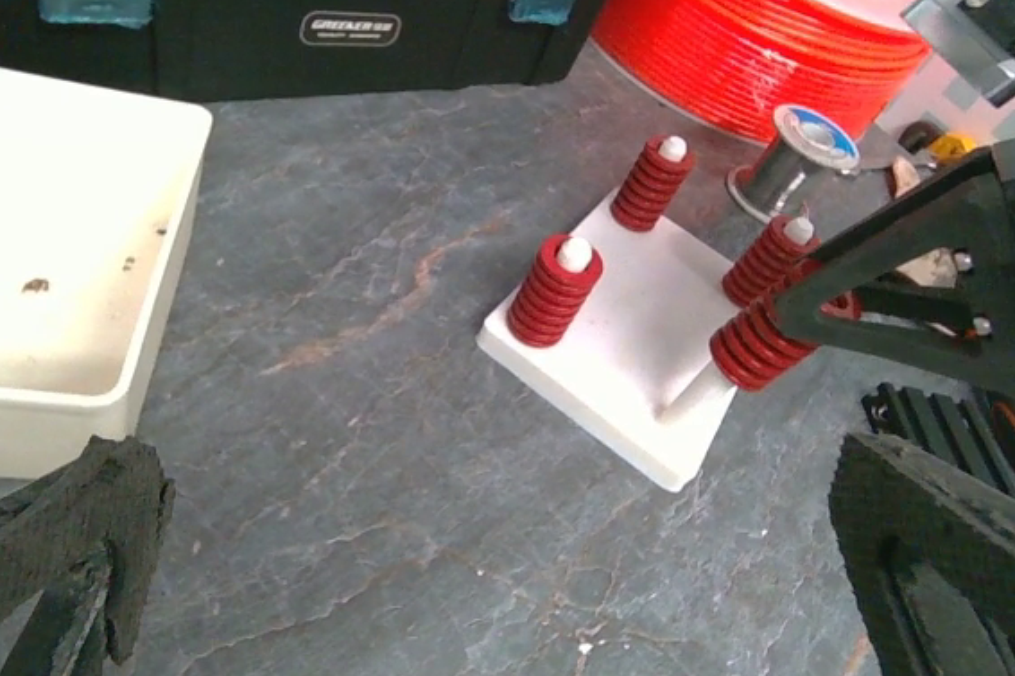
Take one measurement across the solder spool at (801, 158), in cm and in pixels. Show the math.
Actual span ≈ 8.3 cm
Edges: (758, 218), (829, 121)
Span in pixels = √((829 - 758)² + (218 - 121)²) = 120 px
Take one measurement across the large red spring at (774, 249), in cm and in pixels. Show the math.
Actual span ≈ 6.3 cm
Edges: (726, 293), (808, 220)
Span in pixels = √((808 - 726)² + (293 - 220)²) = 110 px
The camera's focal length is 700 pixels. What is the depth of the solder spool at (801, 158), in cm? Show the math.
Distance = focal length × actual span / span in pixels = 700 × 8.3 / 120 = 48.4 cm
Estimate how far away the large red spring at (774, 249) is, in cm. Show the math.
Distance = focal length × actual span / span in pixels = 700 × 6.3 / 110 = 40.1 cm
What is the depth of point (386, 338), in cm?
33.5
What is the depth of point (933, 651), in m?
0.078
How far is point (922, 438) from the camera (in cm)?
37.0
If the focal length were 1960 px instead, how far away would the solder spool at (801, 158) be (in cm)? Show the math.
Distance = focal length × actual span / span in pixels = 1960 × 8.3 / 120 = 135.6 cm
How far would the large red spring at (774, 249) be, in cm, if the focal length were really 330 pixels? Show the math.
Distance = focal length × actual span / span in pixels = 330 × 6.3 / 110 = 18.9 cm
